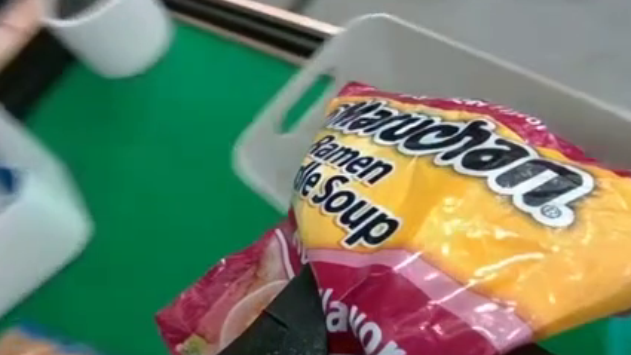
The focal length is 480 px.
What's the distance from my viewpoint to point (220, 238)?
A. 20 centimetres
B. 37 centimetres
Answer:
B
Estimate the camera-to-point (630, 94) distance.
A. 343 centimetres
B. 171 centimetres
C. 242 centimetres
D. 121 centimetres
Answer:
D
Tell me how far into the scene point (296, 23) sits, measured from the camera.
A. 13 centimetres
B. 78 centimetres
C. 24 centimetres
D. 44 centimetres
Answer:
D
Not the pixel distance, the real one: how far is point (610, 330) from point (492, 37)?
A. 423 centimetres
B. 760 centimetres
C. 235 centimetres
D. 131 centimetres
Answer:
D
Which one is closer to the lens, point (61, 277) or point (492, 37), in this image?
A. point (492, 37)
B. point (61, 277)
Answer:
B
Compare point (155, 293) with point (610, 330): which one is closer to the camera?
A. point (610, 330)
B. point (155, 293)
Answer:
A
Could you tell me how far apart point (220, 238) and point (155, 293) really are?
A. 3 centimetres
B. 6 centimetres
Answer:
B
